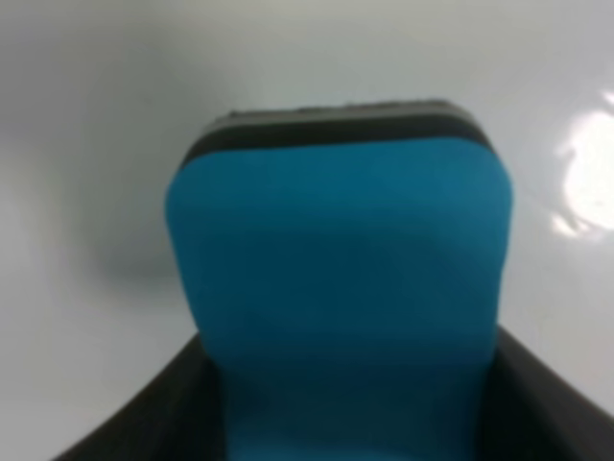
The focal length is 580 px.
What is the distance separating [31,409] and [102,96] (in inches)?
4.61

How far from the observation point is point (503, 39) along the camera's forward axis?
6.65 inches

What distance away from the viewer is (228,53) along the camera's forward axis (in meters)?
0.17

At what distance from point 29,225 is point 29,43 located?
0.06 metres

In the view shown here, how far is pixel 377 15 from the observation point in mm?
164

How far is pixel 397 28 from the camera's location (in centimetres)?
16.5

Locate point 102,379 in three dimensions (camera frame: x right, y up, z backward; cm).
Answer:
(-7.4, -5.2, -20.8)

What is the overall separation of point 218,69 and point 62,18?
4.3cm

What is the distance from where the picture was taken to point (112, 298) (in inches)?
7.76

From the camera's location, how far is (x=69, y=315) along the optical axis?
0.20m

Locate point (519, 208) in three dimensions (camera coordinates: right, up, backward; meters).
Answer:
(0.069, 0.008, -0.194)

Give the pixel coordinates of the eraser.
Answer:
(336, 289)

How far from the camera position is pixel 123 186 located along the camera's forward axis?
0.594ft

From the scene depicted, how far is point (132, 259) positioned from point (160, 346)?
0.114 ft

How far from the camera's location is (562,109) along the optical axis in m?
0.18
